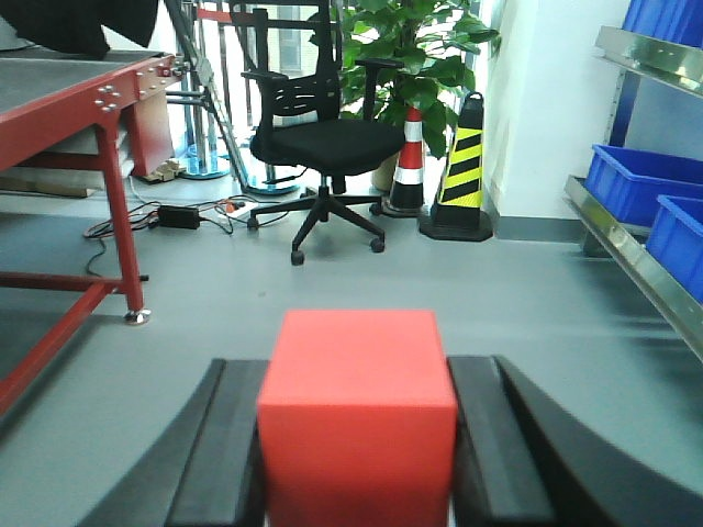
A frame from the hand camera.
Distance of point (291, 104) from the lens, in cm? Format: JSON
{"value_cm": 229}

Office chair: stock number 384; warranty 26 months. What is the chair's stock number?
Stock number 384

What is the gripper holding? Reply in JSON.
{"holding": "red block"}

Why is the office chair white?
The office chair is actually black.

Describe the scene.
This is an indoor workspace with a smooth grey-green floor, seen past a red block between dark gripper fingers. A red-framed table stands on the left, and metal shelves with blue bins are on the right. At the back are a black office chair, a leafy plant, a striped traffic cone and a black and yellow striped post.

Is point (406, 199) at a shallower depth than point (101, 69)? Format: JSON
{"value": false}

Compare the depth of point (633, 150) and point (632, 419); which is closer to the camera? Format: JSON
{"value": "point (632, 419)"}

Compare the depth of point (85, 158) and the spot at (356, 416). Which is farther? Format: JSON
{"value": "point (85, 158)"}

